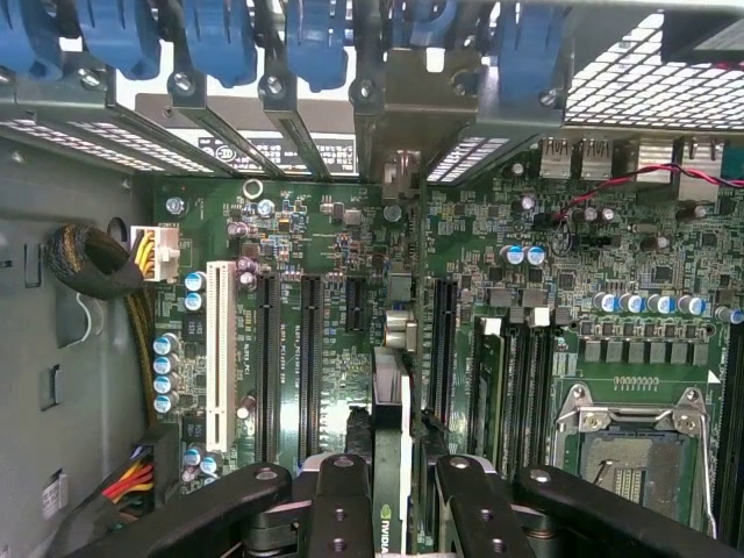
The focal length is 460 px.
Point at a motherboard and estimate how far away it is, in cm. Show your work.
Pixel: (564, 343)
Edges: (156, 311), (727, 353)
Apparent size = √((727 − 156)² + (353 − 311)²) = 573 px
Actual size ≈ 27.3 cm
Depth = focal length × actual size ÷ apparent size = 460 × 27.3 ÷ 573 = 21.9 cm
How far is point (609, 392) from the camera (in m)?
0.219
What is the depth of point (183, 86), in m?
0.101
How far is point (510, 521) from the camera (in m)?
0.081
